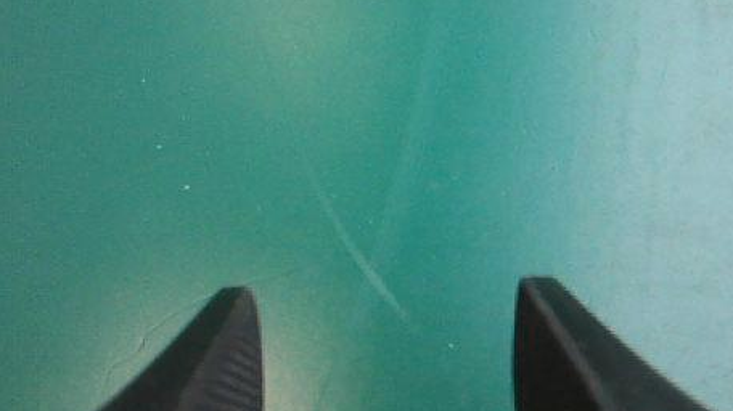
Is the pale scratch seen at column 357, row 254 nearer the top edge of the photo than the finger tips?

yes

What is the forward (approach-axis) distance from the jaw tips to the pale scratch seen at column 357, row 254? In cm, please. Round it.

13 cm

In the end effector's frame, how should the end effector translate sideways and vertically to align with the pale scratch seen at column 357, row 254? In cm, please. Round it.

1 cm left, 6 cm down

